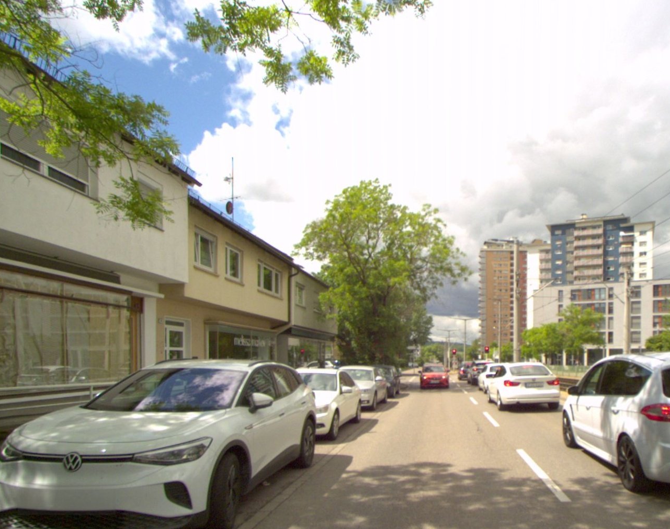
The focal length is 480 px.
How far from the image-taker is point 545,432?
9.88 meters

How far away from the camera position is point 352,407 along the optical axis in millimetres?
11164

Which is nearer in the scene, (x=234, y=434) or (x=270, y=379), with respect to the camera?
(x=234, y=434)

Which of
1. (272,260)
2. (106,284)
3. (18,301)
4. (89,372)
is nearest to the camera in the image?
(18,301)

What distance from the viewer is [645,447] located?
4184mm

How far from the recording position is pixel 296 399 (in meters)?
7.05

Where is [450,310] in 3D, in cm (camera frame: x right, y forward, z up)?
(631, 2530, -238)

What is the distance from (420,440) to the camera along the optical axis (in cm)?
951

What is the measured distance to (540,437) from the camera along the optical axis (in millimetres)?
9225

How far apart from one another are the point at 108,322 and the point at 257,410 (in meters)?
9.24

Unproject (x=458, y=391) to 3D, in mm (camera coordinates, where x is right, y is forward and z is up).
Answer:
(6958, 25441, -7013)

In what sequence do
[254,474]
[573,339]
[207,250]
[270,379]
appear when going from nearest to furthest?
[254,474] → [270,379] → [207,250] → [573,339]

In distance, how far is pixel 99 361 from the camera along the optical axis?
41.7 feet

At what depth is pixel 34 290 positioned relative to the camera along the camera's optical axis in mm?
11421

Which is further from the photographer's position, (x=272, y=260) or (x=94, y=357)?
(x=272, y=260)

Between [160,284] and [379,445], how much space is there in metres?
8.78

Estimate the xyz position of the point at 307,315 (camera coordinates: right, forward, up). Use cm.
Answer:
(-138, 2857, -303)

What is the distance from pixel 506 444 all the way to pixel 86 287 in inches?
401

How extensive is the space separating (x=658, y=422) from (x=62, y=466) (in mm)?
5316

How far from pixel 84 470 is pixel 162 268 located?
11125mm

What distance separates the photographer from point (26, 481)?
12.9ft

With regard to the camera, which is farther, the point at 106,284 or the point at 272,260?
the point at 272,260

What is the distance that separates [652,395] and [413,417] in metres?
9.83
